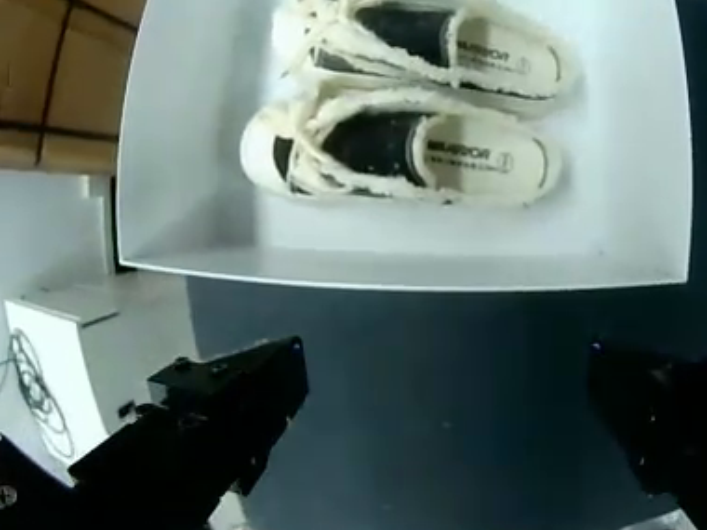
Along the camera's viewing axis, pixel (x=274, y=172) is 30.3 centimeters out.
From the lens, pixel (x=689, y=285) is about 28.7 centimeters away.
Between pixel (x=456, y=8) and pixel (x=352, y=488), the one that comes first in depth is pixel (x=456, y=8).
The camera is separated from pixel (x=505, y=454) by 35.7 centimeters.
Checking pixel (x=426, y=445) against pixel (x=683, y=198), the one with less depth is pixel (x=683, y=198).
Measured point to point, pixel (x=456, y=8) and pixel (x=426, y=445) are 40.1 centimeters apart.
